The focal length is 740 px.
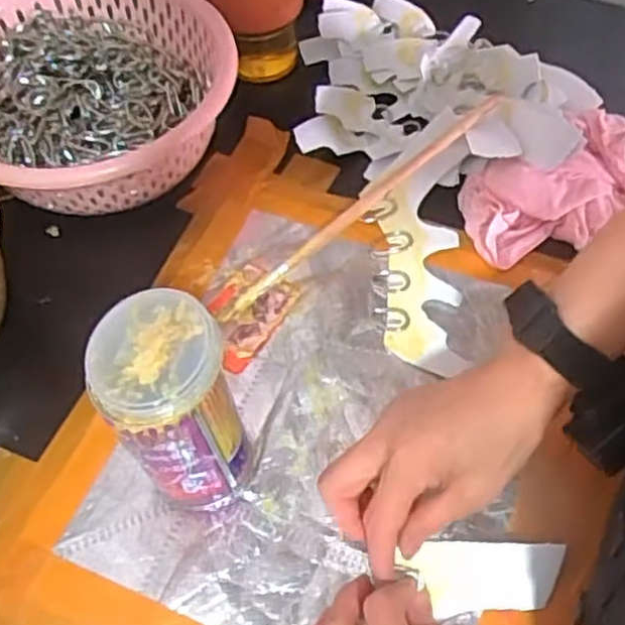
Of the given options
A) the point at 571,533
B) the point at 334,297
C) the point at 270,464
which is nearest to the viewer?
the point at 571,533

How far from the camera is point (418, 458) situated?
0.367 meters

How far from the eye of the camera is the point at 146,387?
13.81 inches

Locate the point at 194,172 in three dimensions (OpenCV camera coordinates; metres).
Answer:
(-0.095, -0.112, 0.598)

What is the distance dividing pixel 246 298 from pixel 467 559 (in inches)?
9.03

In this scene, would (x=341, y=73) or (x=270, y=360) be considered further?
(x=341, y=73)

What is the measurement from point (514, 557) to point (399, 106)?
0.391 meters

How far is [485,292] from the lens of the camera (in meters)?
0.532

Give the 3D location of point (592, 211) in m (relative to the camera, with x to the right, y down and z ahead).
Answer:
(0.210, -0.076, 0.545)

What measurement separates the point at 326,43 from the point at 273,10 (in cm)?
6.5

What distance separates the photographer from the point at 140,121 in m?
0.592

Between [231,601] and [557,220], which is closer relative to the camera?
[231,601]

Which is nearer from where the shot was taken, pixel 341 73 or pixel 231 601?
pixel 231 601

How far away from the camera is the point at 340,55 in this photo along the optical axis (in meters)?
0.648

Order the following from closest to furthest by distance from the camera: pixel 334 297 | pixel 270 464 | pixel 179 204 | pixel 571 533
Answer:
pixel 571 533, pixel 270 464, pixel 334 297, pixel 179 204

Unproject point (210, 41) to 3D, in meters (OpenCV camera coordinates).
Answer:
(-0.080, -0.211, 0.585)

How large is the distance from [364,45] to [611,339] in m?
0.387

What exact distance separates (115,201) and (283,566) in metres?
0.293

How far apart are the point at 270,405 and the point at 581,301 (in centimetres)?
21.6

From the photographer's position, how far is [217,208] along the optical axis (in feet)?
1.924

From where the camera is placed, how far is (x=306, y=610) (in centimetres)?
41.3

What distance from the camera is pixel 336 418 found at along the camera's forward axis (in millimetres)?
477

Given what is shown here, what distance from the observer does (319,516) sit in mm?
446
